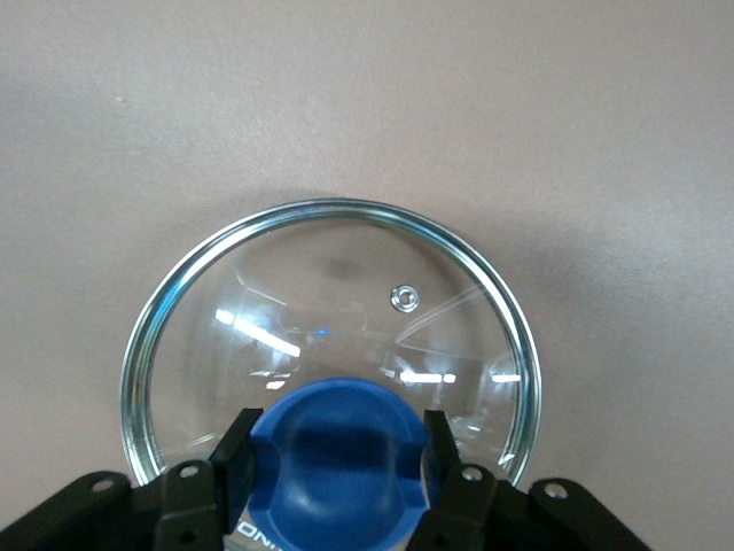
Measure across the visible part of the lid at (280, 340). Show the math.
Physical span: about 15.0 cm
Edges: (130, 340), (532, 341)
Apparent span = sqrt((532 - 130)^2 + (341 - 340)^2) = 402 px
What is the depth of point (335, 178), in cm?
19.6
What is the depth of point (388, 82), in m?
0.19
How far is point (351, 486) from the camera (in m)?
0.14
